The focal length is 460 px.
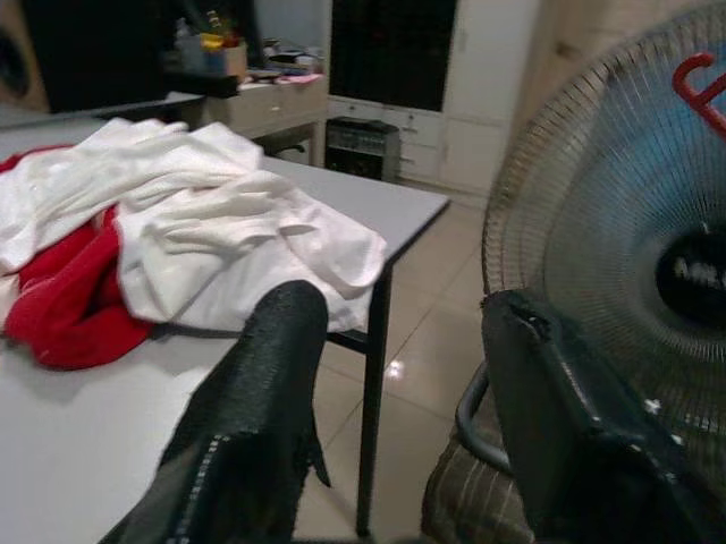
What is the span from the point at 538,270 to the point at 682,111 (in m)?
0.204

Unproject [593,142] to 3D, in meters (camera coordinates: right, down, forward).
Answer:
(0.226, -0.128, 0.451)

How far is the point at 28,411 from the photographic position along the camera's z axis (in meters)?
0.246

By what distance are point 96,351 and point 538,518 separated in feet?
0.935

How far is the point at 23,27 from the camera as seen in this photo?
816 millimetres

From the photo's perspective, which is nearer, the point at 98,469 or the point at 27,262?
the point at 98,469

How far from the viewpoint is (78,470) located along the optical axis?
21.9cm

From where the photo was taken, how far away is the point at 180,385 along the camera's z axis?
271 mm

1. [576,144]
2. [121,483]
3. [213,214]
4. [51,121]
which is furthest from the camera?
[51,121]

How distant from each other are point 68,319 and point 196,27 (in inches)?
45.08

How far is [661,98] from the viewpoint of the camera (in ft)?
1.346

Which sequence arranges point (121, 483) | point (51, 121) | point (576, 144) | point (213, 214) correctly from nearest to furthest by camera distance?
point (121, 483), point (213, 214), point (576, 144), point (51, 121)

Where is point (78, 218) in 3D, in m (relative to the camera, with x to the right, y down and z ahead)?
(-0.224, -0.042, 0.360)

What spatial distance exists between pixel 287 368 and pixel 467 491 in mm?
577

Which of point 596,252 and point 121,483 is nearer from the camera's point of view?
point 121,483

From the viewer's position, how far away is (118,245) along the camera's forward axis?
310 mm

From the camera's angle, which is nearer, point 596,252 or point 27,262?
point 27,262

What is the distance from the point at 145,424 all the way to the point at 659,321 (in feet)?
1.498

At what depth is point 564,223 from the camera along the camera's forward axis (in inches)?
19.01

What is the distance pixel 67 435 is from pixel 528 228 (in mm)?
460

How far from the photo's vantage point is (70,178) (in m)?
0.387

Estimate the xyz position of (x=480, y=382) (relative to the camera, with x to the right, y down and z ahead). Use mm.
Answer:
(170, 163, 673)

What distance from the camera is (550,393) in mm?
66
